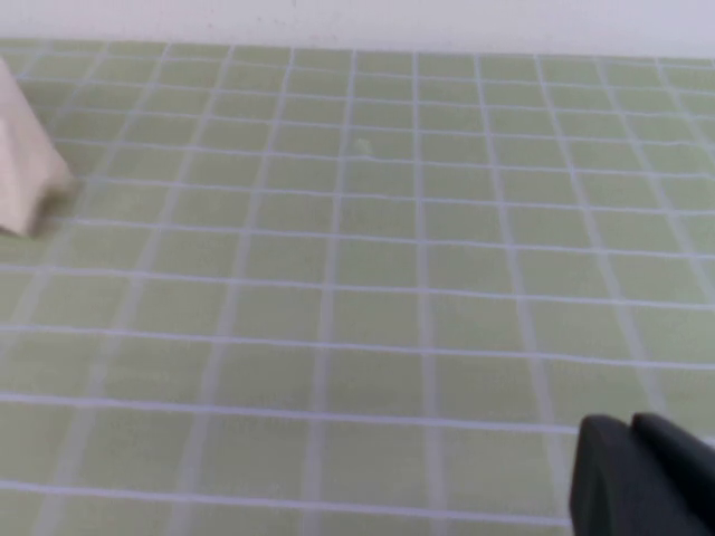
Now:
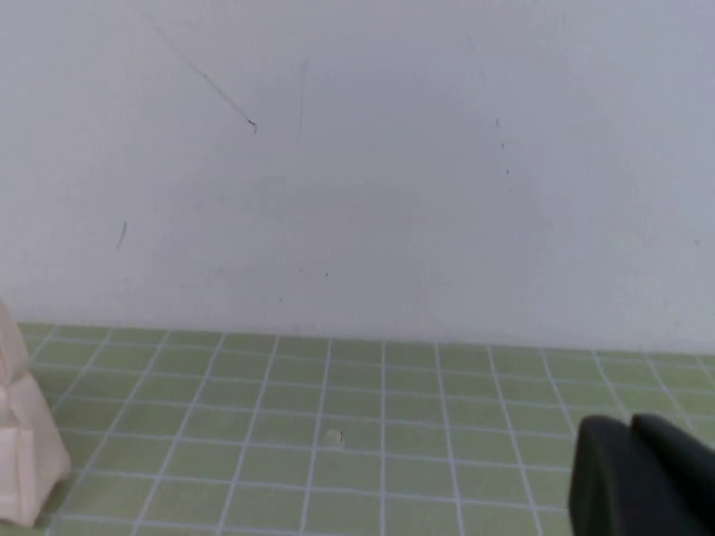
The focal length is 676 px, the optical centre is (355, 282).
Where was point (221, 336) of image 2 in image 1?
[231, 49]
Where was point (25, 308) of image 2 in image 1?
[9, 22]
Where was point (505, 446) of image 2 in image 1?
[553, 152]
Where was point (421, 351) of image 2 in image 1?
[459, 61]
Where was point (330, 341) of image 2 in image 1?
[354, 53]
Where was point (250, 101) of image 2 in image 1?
out of view
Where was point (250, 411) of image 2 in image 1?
[269, 123]
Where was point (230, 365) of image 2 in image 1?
[243, 78]
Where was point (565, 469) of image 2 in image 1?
[620, 173]
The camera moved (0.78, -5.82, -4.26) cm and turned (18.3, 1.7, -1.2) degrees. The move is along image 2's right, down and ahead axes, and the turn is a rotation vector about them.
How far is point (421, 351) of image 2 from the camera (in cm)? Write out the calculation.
Same point in image 1: (459, 61)
Lens distortion: small
Corrected for the turn = (459, 61) rotated by (-18.3, -1.7, 1.2) degrees = (436, 287)
Shift in y = 287 - 351 = -64 px
Pixels from centre = 287 - 282 = 5 px
Depth = (focal length * move down - pixels from centre * move ahead) / shift = (676 * (-5.82) - 5 * (-4.26)) / (-64) = (-3934.32 - (-21.3)) / (-64) = -3913.02 / (-64) = 61.1 cm
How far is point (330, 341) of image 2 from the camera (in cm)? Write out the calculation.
Same point in image 1: (354, 53)
Lens distortion: small
Corrected for the turn = (354, 53) rotated by (-18.3, -1.7, 1.2) degrees = (337, 277)
Shift in y = 277 - 341 = -64 px
Pixels from centre = 277 - 282 = -5 px
Depth = (focal length * move down - pixels from centre * move ahead) / shift = (676 * (-5.82) - (-5) * (-4.26)) / (-64) = (-3934.32 - 21.3) / (-64) = -3955.62 / (-64) = 61.8 cm
